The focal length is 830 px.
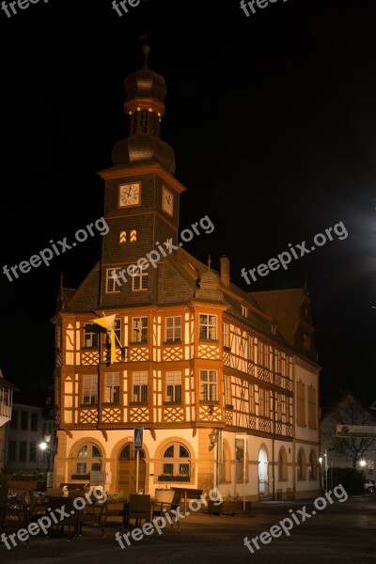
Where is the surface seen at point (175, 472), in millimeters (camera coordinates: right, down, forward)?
(-657, 9850, 43094)

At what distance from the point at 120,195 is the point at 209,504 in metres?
19.4

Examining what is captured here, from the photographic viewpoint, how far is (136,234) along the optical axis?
151 ft

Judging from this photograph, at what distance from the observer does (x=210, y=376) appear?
4366cm

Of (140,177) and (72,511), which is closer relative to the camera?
(72,511)

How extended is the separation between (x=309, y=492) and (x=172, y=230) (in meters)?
25.3

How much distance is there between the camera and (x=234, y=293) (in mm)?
51719

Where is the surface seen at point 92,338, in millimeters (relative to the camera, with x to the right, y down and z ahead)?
(-5299, 3159, 46250)

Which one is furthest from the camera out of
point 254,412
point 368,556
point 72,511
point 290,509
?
point 254,412

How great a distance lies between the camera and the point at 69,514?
22.2m

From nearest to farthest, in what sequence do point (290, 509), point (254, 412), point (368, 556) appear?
point (368, 556), point (290, 509), point (254, 412)

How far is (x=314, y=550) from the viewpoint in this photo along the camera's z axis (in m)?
19.7

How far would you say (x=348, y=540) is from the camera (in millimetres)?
23062

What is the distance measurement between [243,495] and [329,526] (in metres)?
18.4

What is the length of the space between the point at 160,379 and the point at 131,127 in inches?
601

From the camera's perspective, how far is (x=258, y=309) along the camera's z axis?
57844mm

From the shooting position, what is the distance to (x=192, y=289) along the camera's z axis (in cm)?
4462

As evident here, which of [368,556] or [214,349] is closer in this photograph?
[368,556]

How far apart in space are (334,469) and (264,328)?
20598mm

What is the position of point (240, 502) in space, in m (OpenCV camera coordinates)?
(2.18, 9.22, 34.84)

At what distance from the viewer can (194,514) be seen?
3506 cm

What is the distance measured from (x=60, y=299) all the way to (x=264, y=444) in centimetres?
1623

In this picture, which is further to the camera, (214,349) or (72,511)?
(214,349)
